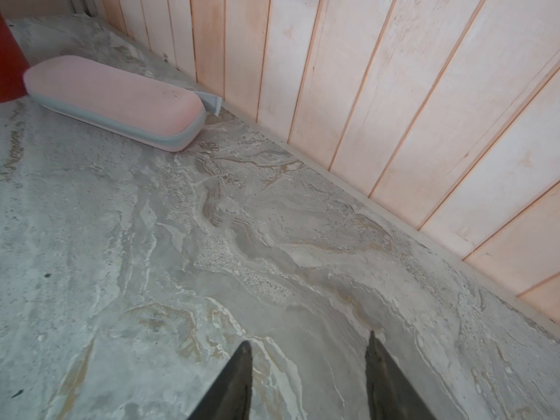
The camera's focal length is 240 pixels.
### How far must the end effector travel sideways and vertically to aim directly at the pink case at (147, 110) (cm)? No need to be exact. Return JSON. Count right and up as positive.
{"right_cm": -18, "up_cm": 7}

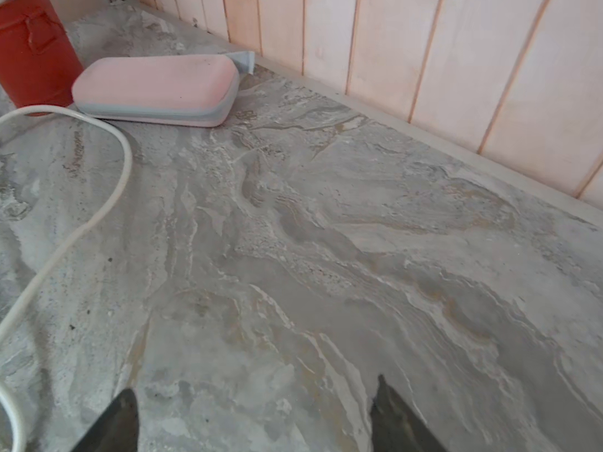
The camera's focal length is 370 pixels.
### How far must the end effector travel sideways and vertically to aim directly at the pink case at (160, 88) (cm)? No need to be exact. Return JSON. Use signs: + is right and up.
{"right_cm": -10, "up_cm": 1}

